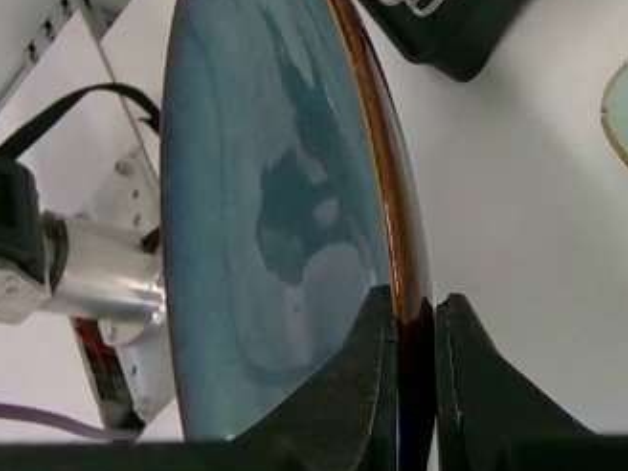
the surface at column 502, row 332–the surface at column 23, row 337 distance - 17.6 inches.
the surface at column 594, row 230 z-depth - 13.8 inches.
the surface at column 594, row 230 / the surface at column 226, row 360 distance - 7.6 inches.
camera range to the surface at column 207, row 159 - 10.1 inches.
